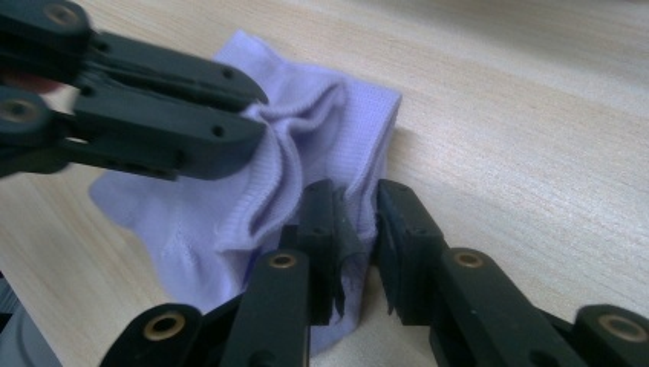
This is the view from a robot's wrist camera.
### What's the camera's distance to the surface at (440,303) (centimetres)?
approximately 6.5 centimetres

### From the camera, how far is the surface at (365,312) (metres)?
approximately 0.108 metres

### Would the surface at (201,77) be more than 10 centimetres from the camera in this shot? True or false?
false

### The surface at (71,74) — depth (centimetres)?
approximately 7.9 centimetres

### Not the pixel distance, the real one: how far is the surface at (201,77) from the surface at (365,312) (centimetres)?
approximately 8.5 centimetres

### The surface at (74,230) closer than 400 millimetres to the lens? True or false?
true

